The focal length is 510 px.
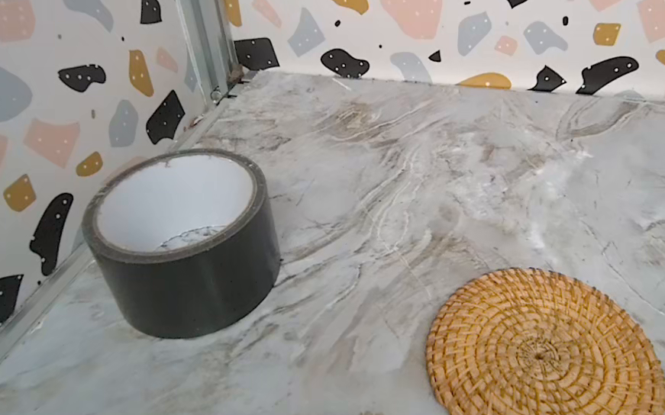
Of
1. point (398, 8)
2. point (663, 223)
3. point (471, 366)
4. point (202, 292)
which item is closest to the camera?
point (471, 366)

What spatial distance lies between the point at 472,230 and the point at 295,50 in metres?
0.302

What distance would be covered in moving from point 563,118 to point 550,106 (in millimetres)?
21

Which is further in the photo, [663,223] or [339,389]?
[663,223]

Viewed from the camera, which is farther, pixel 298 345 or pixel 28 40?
pixel 28 40

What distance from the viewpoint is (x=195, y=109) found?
21.51 inches

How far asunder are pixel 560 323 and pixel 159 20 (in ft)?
1.362

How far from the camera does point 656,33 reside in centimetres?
42.0

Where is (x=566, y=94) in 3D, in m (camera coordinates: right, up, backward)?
(0.205, 0.091, -0.429)

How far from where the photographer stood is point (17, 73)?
35.9 centimetres

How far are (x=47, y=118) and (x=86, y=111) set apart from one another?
0.036m

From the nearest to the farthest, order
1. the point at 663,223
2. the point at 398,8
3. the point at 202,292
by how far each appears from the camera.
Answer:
the point at 202,292 < the point at 663,223 < the point at 398,8

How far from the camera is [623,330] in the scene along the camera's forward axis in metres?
0.240

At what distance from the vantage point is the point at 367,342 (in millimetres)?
258

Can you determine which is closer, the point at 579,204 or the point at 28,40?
the point at 579,204

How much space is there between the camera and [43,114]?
380 mm

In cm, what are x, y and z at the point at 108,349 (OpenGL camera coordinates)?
(-11.1, -6.8, -27.4)

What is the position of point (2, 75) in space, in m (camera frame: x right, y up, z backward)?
(-0.205, 0.077, -0.350)

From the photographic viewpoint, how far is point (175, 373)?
257 mm

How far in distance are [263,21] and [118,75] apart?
152mm

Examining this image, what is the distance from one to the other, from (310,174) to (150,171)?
111 mm

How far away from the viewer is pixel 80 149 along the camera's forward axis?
1.356 ft

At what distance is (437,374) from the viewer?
0.233 meters
